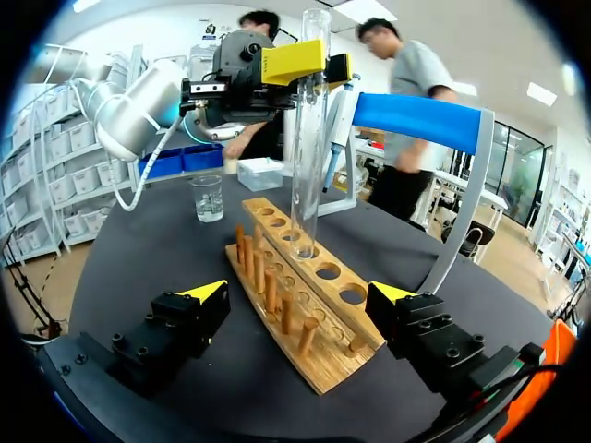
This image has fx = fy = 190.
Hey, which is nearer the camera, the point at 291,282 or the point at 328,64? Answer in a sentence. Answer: Measured from the camera, the closer of the point at 291,282 and the point at 328,64 is the point at 328,64.
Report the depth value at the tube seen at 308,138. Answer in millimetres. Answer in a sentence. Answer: From the viewpoint of this photo, the tube seen at 308,138 is 122 mm away.
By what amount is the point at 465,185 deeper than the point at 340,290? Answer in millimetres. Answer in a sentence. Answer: From the camera, the point at 465,185 is more distant than the point at 340,290 by 1047 mm.
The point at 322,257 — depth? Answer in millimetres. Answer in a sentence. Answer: In camera coordinates, the point at 322,257 has a depth of 170 mm.
